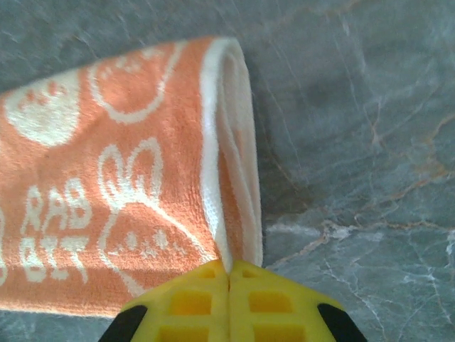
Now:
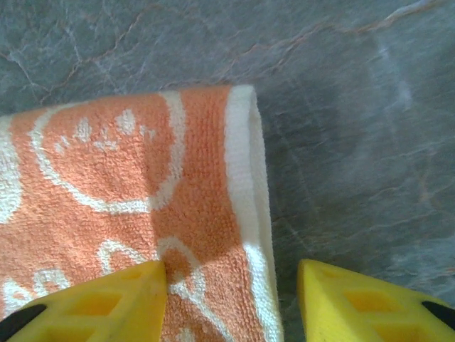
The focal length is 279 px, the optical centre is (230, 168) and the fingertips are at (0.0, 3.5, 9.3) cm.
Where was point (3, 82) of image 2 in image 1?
[76, 56]
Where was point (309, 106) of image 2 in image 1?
[291, 71]
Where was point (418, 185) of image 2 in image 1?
[370, 130]
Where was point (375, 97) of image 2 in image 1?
[339, 64]
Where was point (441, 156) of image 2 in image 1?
[388, 108]
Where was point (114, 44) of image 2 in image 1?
[154, 28]
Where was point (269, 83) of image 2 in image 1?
[263, 55]
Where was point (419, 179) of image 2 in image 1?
[371, 125]
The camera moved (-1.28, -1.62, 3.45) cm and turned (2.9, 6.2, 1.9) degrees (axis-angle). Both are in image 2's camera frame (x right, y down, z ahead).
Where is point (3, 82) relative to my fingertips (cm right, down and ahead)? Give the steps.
Same point in image 1: (76, 56)
Lens distortion: small
Without the rotation = (76, 56) rotated by (-2.9, -6.2, -1.9) degrees = (34, 71)
Shift in x = 34 - 3 = 31 px
Pixels from centre = 34 - 230 = -196 px
Depth = (focal length · move right - pixels from centre · move ahead) / shift = (279 · (-1.28) - (-196) · 3.45) / 31 = (-357.12 - (-676.2)) / 31 = 319.08 / 31 = 10.3 cm
Right of the camera = (x - centre x) · depth / focal length = (3 - 230) · 10.3 / 279 = -8.4 cm
Down from the camera = (y - centre y) · depth / focal length = (82 - 168) · 10.3 / 279 = -3.2 cm
From the fingertips = (right, down, depth) - fingertips = (-8.4, -3.2, 10.3) - (0.0, 3.5, 9.3) = (-8.4, -6.7, 1.0) cm
Is that point where the fingertips would close? no
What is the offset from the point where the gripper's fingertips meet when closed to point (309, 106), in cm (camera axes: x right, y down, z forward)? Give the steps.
Same point in image 1: (291, 71)
Lens distortion: small
Without the rotation = (291, 71) rotated by (-2.9, -6.2, -1.9) degrees = (256, 87)
Shift in x = 256 - 309 = -53 px
Pixels from centre = 256 - 230 = 26 px
Depth = (focal length · move right - pixels from centre · move ahead) / shift = (279 · (-1.28) - 26 · 3.45) / (-53) = (-357.12 - 89.7) / (-53) = -446.82 / (-53) = 8.4 cm
Right of the camera = (x - centre x) · depth / focal length = (309 - 230) · 8.4 / 279 = 2.4 cm
Down from the camera = (y - centre y) · depth / focal length = (106 - 168) · 8.4 / 279 = -1.9 cm
From the fingertips = (right, down, depth) - fingertips = (2.4, -1.9, 8.4) - (0.0, 3.5, 9.3) = (2.4, -5.4, -0.9) cm
Is that point where the fingertips would close? no
